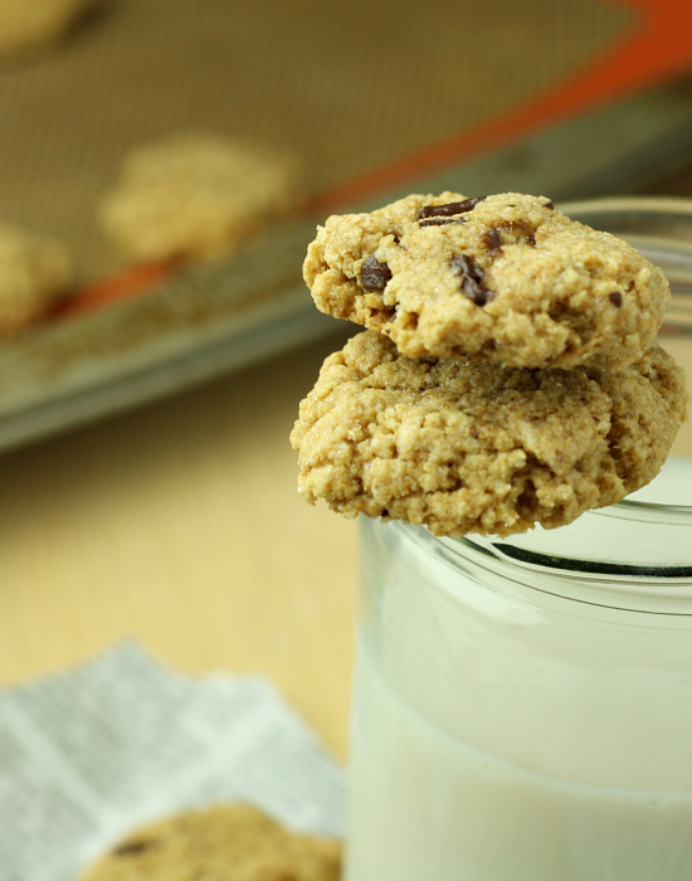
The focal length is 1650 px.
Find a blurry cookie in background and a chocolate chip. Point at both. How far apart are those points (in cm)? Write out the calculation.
Blurry cookie in background: at (196, 198), depth ≈ 48.5 cm
Chocolate chip: at (449, 208), depth ≈ 19.8 cm
Offset across the image ≈ 7.1 cm
Depth offset = 48.5 - 19.8 = 28.7 cm
Total distance = √(offset across the image² + depth offset²) = √(7.1² + 28.7²) = 29.6 cm
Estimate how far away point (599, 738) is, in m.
0.22
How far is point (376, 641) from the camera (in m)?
0.25
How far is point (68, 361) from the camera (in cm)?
39.2
